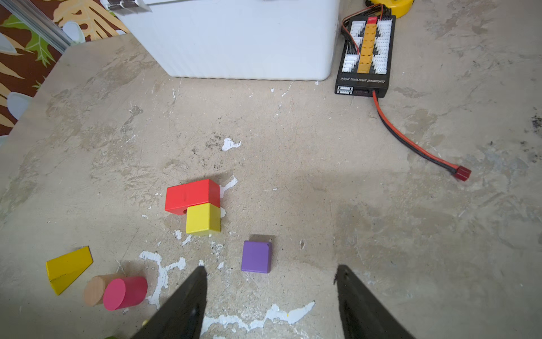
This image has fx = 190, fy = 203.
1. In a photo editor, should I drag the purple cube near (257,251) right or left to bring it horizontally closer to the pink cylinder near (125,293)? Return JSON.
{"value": "left"}
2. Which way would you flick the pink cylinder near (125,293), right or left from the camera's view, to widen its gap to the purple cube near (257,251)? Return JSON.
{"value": "left"}
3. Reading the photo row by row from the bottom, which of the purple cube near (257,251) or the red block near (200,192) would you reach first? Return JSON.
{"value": "the purple cube"}
